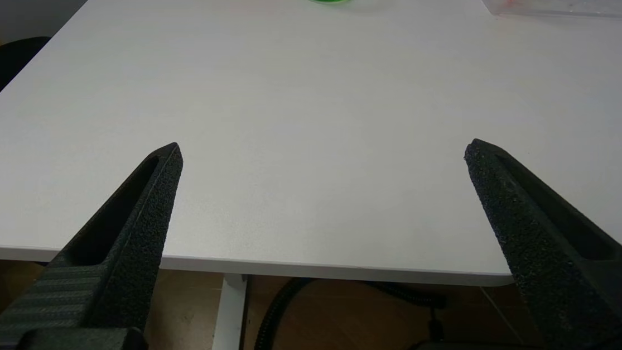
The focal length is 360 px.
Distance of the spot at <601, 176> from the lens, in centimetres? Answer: 28.4 cm.
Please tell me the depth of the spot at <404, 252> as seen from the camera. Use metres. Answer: 0.234 m.
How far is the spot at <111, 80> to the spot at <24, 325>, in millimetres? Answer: 317 mm.
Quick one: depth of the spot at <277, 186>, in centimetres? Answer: 26.1 cm.
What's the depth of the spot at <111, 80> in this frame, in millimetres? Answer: 324 mm.
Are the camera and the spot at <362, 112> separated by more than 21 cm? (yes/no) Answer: Yes.
